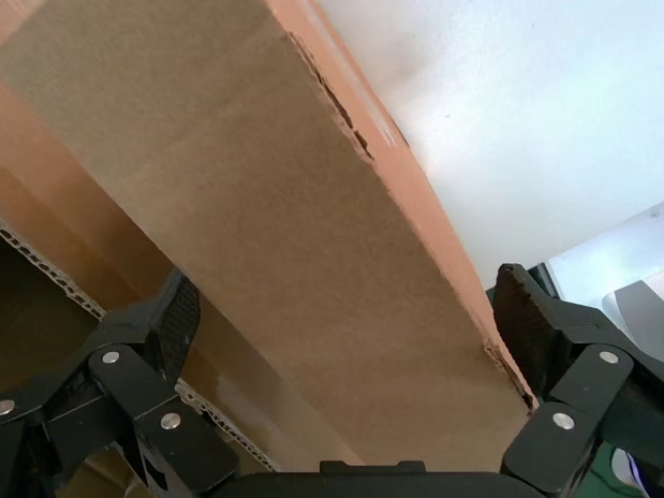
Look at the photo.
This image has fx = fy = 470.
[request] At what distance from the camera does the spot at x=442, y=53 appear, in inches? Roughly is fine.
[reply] Roughly 11 inches from the viewpoint.
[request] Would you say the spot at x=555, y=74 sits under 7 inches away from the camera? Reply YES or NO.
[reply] NO
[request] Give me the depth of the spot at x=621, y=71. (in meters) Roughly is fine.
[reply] Around 0.30 meters.
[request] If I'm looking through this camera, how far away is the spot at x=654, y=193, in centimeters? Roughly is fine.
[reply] Close to 36 centimeters.
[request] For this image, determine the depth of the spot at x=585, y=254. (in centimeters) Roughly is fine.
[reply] Somewhere near 88 centimeters.
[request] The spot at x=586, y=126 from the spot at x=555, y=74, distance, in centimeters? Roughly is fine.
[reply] Close to 5 centimeters.
